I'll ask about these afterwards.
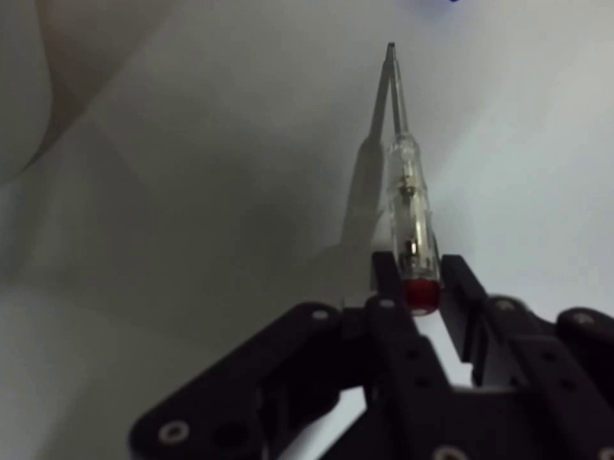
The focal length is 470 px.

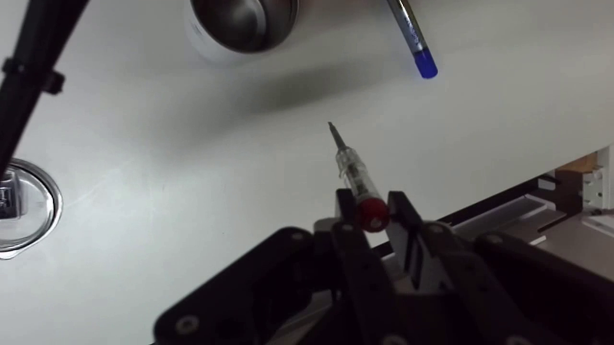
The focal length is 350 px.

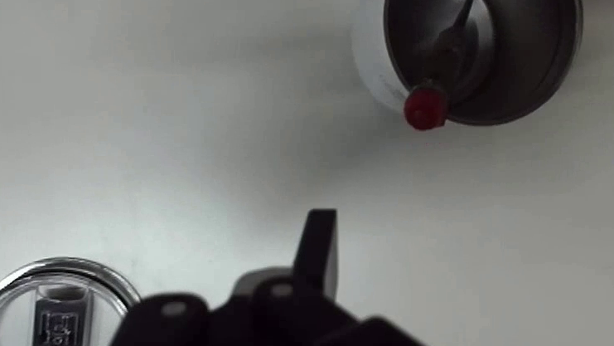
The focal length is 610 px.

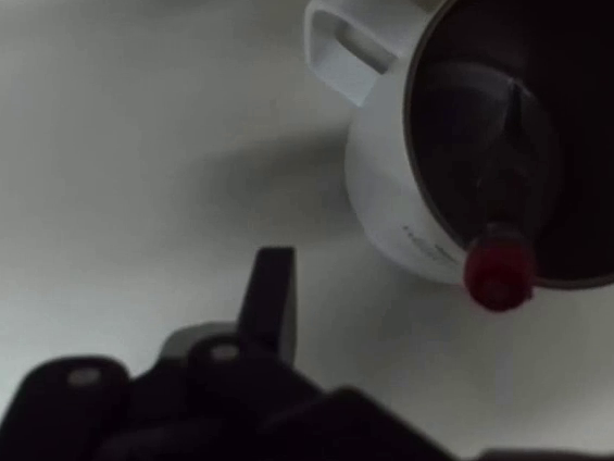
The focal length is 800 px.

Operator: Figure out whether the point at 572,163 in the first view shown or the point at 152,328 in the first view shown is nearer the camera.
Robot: point at 152,328 in the first view shown
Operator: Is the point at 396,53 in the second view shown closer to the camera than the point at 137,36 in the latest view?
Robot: Nope
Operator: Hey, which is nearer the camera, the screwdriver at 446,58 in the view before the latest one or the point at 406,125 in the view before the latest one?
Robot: screwdriver at 446,58 in the view before the latest one
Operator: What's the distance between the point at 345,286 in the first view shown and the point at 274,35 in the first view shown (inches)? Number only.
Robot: 4.5
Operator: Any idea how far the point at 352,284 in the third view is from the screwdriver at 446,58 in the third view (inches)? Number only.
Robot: 6.2
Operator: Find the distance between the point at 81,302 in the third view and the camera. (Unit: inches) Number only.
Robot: 13.0
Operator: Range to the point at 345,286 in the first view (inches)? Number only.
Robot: 7.9
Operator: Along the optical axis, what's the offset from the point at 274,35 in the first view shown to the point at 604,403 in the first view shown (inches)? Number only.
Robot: -5.1
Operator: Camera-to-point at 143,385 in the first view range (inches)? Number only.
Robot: 6.5
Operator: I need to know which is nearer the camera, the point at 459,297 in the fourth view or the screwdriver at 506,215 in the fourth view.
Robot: screwdriver at 506,215 in the fourth view
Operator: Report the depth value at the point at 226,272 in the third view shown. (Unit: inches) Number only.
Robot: 13.4
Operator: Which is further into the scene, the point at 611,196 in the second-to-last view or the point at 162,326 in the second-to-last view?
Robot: point at 611,196 in the second-to-last view
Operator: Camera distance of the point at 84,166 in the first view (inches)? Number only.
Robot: 6.7
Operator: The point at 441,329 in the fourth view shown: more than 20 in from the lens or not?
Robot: Nope
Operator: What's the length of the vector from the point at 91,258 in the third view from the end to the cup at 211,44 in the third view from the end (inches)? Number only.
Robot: 9.3
